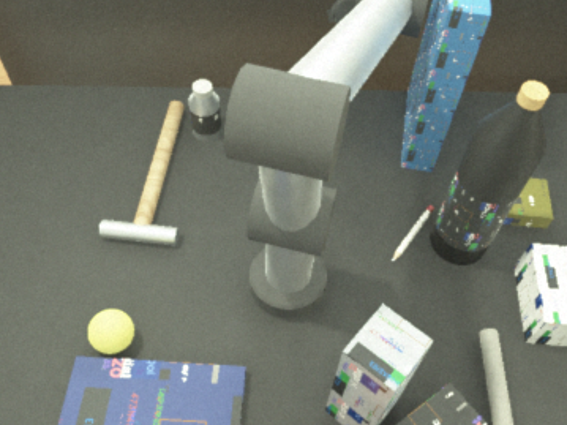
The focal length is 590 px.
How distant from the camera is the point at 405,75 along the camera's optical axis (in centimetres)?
124.5

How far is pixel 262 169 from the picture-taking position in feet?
1.827

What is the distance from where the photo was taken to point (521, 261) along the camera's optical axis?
2.803 feet

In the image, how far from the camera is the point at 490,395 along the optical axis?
74.9 cm

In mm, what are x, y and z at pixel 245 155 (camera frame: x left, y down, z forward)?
(32, -48, 501)

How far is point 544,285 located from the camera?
31.01 inches

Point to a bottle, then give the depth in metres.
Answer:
(204, 111), 0.954 metres

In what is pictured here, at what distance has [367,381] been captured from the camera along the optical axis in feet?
1.948

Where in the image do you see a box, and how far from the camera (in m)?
(533, 206), 0.917 m

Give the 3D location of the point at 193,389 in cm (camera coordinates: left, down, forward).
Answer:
(11.4, 22.4, 74.2)

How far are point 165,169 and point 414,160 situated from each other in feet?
1.332

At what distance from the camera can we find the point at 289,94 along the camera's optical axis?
0.479 m

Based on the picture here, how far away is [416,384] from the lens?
0.772 m
